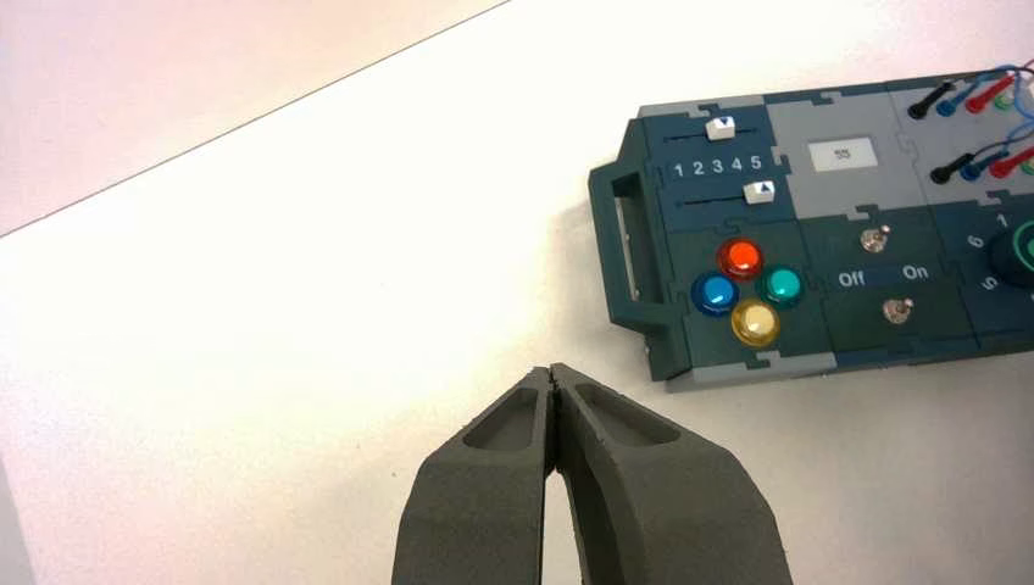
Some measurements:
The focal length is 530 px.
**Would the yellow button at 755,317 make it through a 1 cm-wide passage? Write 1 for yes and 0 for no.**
0

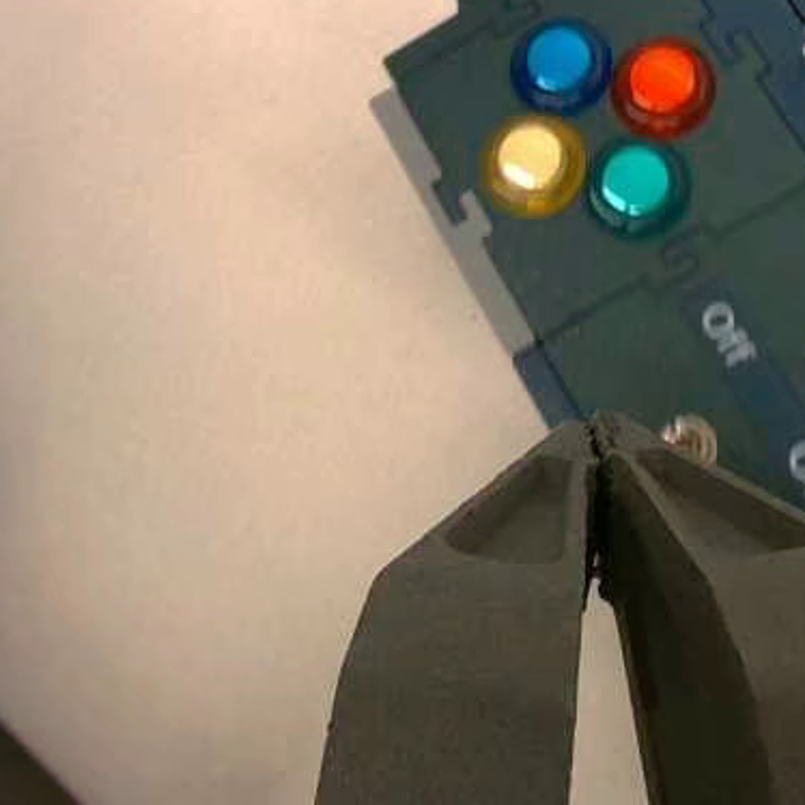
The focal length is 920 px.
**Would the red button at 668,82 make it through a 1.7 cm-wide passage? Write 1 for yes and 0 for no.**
0

